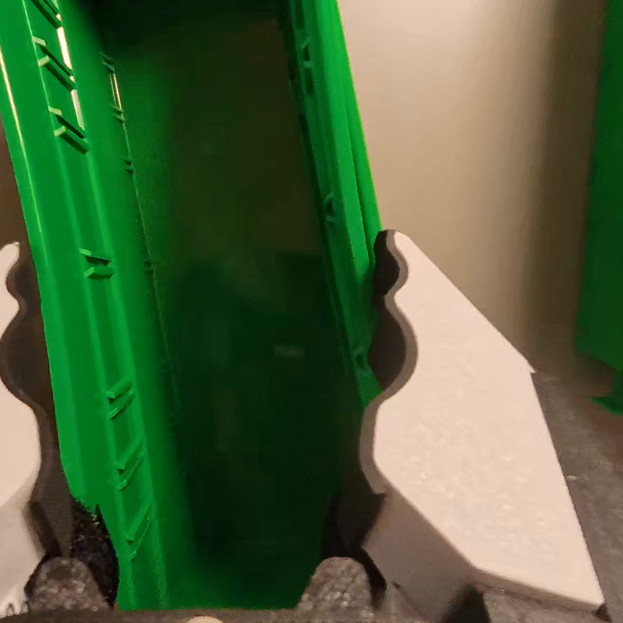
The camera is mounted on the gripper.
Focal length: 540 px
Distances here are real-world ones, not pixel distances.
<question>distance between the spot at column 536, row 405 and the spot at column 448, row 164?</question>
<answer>21.2 centimetres</answer>
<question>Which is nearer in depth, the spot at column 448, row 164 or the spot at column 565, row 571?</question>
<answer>the spot at column 565, row 571</answer>
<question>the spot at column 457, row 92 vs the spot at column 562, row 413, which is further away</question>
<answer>the spot at column 457, row 92</answer>
